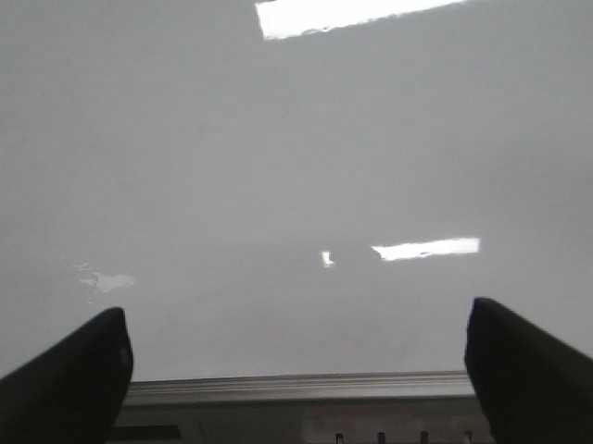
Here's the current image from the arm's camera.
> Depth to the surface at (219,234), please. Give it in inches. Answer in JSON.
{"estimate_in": 14.4}
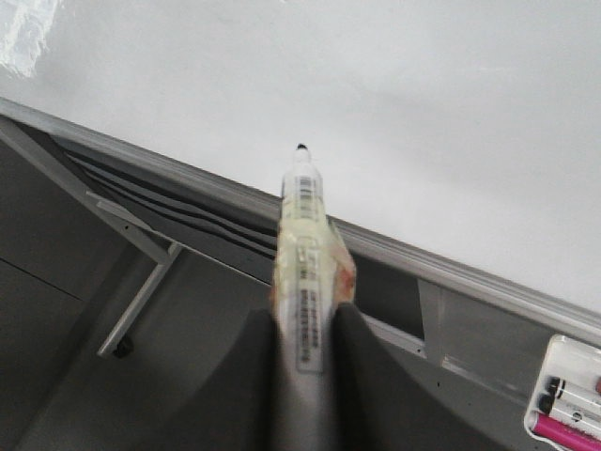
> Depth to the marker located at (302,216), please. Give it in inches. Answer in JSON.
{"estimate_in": 5.3}
